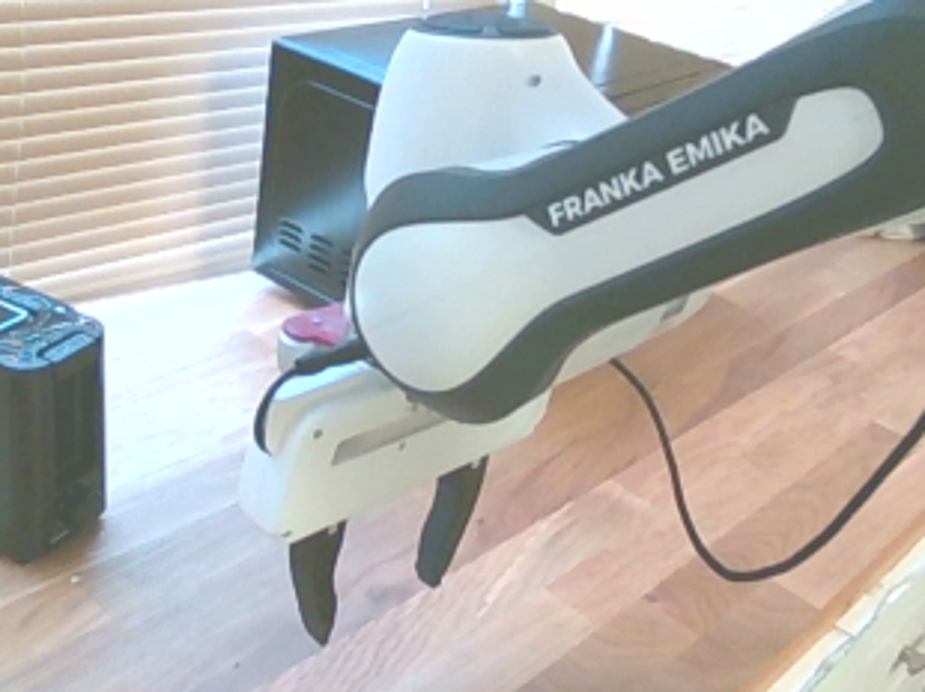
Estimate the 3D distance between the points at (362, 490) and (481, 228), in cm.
23.1
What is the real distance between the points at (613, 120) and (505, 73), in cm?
5.2
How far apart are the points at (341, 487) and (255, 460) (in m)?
0.047
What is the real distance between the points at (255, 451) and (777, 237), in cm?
30.1
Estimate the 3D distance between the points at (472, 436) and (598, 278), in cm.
27.3
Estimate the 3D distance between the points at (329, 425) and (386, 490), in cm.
7.4
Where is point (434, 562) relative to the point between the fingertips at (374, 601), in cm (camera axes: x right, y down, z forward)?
3.5, -1.8, 1.8
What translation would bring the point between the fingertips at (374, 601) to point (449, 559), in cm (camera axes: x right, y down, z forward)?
4.3, -2.1, 1.6
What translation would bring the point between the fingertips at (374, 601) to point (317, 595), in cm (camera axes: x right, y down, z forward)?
-2.7, -1.8, -5.5
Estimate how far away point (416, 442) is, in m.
0.624
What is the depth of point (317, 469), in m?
0.576
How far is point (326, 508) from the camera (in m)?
0.594
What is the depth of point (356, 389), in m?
0.580
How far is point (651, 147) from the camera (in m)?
0.386
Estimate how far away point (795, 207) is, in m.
0.366
